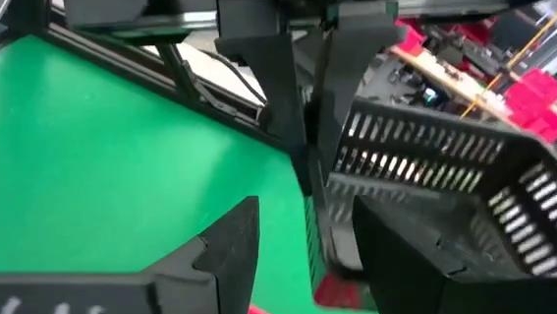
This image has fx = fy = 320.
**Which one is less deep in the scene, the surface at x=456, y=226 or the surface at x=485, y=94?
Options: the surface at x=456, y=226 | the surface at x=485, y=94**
the surface at x=456, y=226

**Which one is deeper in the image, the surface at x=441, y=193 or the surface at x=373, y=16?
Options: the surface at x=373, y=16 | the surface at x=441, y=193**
the surface at x=441, y=193

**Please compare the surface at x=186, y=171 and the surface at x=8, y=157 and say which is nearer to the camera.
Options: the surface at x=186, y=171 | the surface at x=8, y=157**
the surface at x=8, y=157

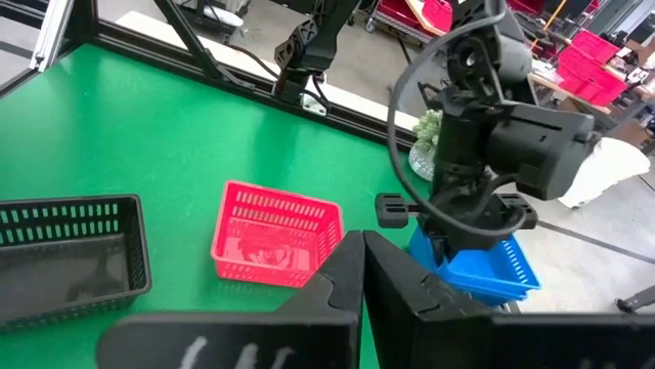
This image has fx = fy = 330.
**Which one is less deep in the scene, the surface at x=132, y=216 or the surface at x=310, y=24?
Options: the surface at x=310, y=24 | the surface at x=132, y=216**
the surface at x=132, y=216

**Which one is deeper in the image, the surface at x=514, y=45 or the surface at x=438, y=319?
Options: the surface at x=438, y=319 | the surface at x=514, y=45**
the surface at x=514, y=45

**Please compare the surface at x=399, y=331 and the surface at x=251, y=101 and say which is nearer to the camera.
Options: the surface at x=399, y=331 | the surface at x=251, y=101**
the surface at x=399, y=331

